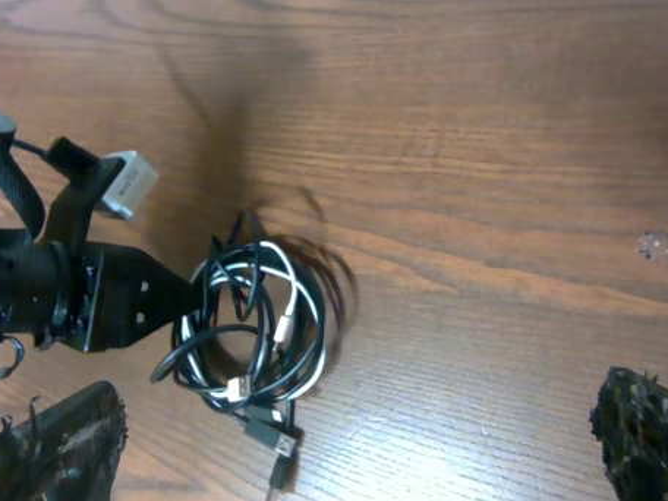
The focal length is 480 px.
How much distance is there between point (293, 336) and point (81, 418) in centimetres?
25.5

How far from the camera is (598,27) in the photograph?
291 millimetres

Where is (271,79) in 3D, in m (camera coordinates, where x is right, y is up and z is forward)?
(-0.052, 0.144, 0.400)

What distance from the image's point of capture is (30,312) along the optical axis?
272 mm

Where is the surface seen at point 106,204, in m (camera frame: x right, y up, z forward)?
(-0.145, 0.029, 0.306)

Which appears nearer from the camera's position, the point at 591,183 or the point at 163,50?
the point at 591,183

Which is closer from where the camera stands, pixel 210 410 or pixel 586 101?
pixel 586 101

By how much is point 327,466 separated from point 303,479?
21 millimetres

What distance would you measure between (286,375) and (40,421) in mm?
256

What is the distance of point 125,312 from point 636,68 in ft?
1.140

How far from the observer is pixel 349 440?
0.320 metres

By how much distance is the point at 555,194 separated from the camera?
11.29 inches

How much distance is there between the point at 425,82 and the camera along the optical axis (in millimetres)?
337

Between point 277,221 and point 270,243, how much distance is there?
28mm

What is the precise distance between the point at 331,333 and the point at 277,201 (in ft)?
0.371

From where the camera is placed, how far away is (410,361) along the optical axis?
31.0 centimetres

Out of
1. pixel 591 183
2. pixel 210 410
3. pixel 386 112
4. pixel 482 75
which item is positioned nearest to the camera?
pixel 591 183

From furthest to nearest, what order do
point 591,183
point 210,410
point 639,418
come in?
point 210,410
point 591,183
point 639,418

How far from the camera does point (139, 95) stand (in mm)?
470

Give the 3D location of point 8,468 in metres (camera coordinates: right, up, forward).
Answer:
(-0.046, -0.030, 0.067)

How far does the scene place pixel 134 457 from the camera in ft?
1.311

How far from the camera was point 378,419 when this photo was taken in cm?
31.3

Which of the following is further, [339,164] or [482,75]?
[339,164]
